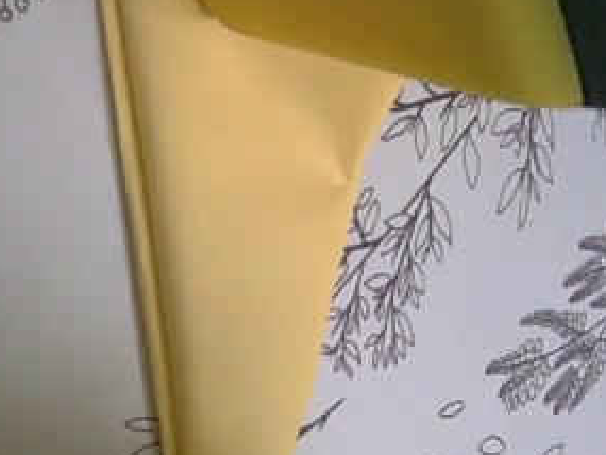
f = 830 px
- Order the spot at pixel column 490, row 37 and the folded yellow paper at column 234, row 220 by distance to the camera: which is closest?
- the spot at pixel column 490, row 37
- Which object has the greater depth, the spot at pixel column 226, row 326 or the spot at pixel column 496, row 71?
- the spot at pixel column 226, row 326
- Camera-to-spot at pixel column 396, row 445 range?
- 11.1 cm
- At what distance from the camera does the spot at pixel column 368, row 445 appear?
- 10.7 cm
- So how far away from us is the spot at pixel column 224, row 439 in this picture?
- 9.0 cm
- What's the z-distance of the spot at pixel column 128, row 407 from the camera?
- 8.4 cm
